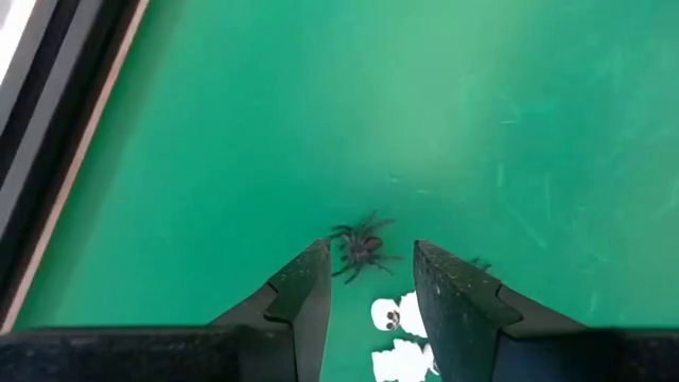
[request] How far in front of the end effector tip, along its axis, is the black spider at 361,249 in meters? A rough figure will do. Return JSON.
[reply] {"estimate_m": 0.04}
